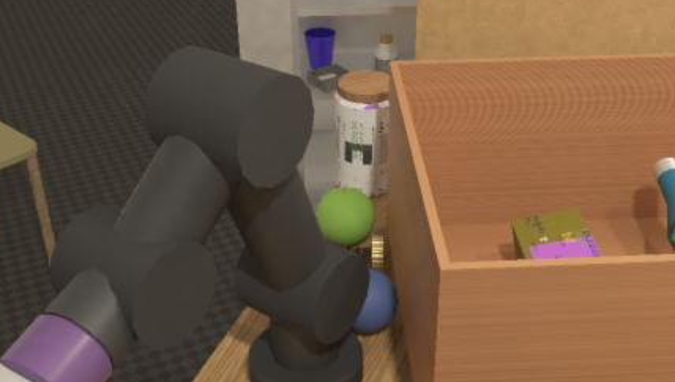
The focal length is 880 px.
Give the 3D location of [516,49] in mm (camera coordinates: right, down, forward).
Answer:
(299, -235, 1470)

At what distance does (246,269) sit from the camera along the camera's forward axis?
791 mm

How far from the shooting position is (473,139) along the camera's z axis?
1037mm

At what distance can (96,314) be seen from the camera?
24.24 inches

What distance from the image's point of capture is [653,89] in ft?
3.325

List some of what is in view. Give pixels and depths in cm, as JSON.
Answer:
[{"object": "jar", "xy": [363, 131], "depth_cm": 110.6}]

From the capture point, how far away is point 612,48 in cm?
141.2

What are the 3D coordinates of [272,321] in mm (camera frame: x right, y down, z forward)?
(-60, 120, 812)

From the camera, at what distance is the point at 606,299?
2.191 feet

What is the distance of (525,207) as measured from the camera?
108.8 centimetres

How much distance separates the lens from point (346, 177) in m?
1.151
